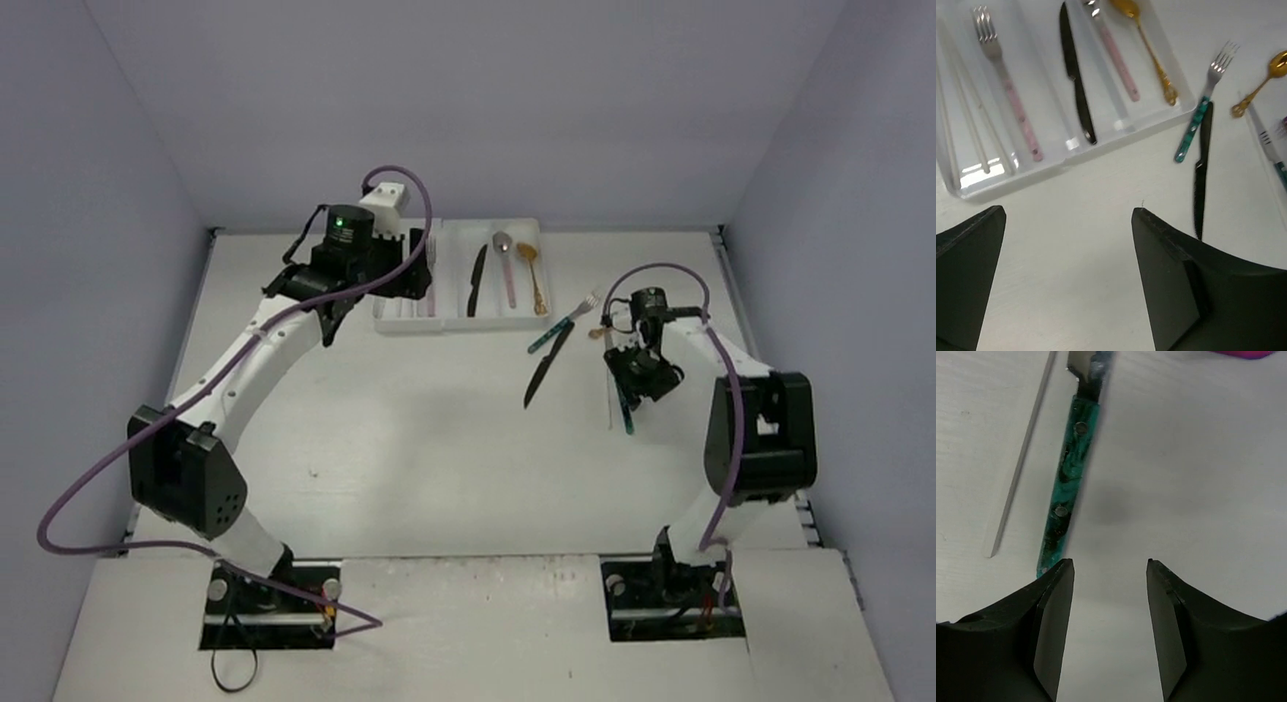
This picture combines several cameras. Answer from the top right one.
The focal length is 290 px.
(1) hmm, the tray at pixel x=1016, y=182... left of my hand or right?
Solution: left
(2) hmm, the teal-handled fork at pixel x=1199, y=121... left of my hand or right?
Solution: right
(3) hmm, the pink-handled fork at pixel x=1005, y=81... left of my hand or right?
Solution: left
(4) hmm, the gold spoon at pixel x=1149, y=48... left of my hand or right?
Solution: right
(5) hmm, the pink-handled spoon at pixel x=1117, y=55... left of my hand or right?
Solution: right
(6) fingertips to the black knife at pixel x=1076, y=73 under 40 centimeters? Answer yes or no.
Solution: Yes
